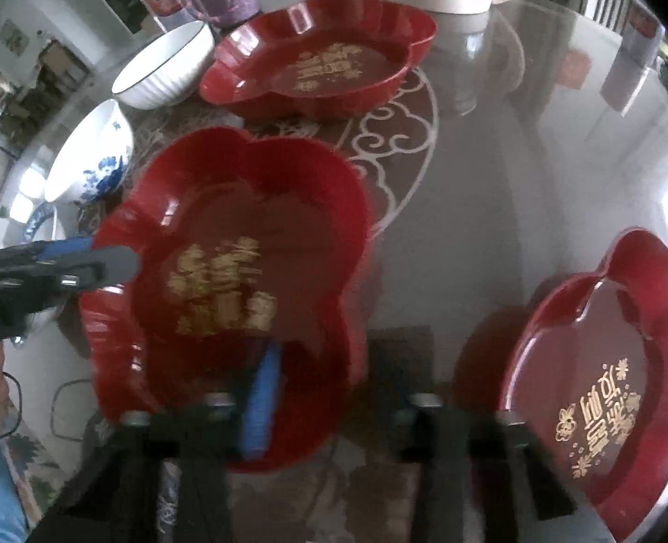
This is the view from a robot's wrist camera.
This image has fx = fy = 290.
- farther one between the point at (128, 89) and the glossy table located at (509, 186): the point at (128, 89)
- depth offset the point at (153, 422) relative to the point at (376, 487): -4.5 cm
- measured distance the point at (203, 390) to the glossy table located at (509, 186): 21.3 cm
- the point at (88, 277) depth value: 9.9 cm
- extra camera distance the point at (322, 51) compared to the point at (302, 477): 7.9 cm
